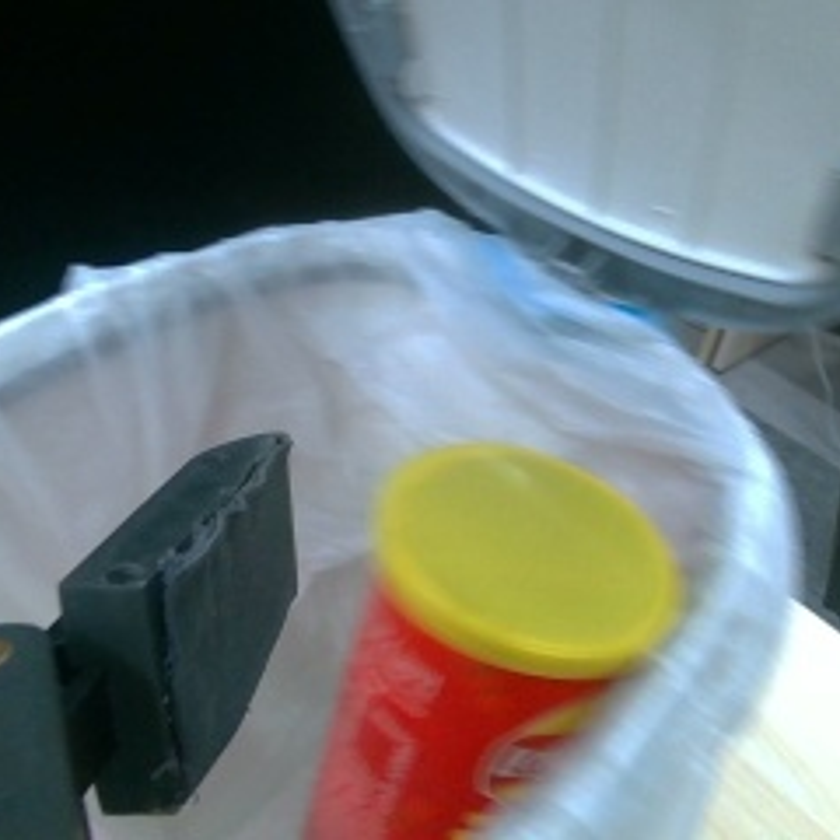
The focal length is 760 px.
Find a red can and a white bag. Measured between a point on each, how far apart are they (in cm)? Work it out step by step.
Red can: pixel (523, 607), depth ≈ 15.9 cm
White bag: pixel (372, 337), depth ≈ 28.2 cm
Gap across the image ≈ 8.6 cm
Depth gap = 28.2 - 15.9 = 12.3 cm
Distance = √(gap across the image² + depth gap²) = √(8.6² + 12.3²) = 15.0 cm
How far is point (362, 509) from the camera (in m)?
0.324
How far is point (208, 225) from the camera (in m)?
0.984
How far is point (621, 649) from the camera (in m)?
0.153
